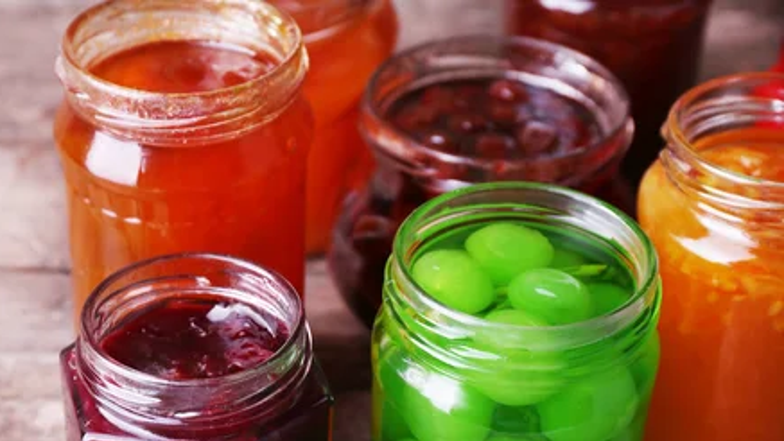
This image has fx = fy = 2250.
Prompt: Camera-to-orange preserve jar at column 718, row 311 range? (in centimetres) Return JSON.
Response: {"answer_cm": 56.1}

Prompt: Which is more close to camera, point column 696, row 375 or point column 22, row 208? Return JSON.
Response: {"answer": "point column 696, row 375"}

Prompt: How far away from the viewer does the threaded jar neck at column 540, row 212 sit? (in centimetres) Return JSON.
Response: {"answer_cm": 57.3}

